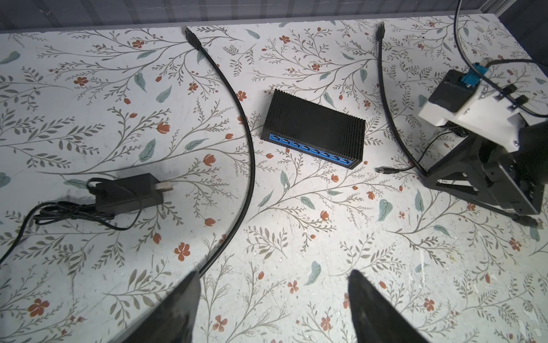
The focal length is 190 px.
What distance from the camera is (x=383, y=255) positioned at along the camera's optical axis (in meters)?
0.248

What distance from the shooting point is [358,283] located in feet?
0.277

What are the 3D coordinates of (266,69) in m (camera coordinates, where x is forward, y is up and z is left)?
(0.319, 0.157, 0.013)

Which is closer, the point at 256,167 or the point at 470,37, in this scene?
the point at 256,167

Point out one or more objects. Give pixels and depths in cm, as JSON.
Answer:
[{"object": "plug", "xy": [384, 171], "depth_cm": 28.8}, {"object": "black power adapter", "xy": [130, 193], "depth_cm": 19.2}]

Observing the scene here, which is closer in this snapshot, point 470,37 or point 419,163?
point 419,163

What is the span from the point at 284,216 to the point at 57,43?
1.280ft

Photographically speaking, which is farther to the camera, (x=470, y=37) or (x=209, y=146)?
(x=470, y=37)

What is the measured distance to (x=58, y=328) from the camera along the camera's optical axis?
0.177 meters

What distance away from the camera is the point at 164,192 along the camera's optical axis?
0.757ft

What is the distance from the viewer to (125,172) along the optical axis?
23.1 cm

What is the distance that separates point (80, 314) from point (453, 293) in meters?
0.420

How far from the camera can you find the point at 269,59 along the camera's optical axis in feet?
1.077

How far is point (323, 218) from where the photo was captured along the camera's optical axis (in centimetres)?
25.2

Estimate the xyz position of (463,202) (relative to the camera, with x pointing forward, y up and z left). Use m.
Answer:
(0.295, -0.045, -0.290)

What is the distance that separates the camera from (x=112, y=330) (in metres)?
0.182

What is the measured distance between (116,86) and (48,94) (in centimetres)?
7.6

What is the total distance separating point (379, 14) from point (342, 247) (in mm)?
497
